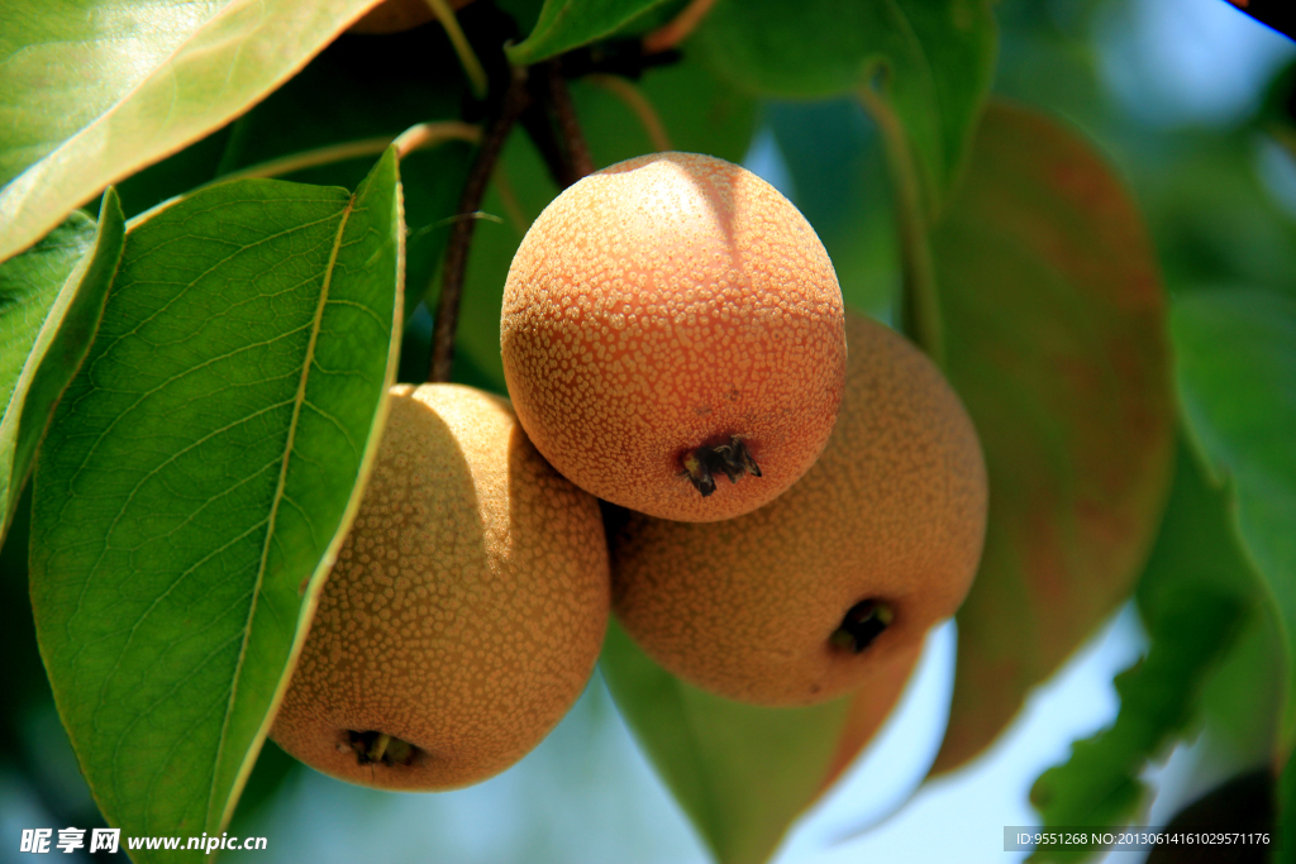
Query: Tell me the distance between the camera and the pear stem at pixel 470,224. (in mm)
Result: 274 mm.
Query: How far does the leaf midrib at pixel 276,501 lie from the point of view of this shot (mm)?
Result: 218 mm.
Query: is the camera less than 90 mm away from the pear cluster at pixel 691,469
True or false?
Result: False.
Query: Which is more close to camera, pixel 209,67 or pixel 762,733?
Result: Pixel 209,67.
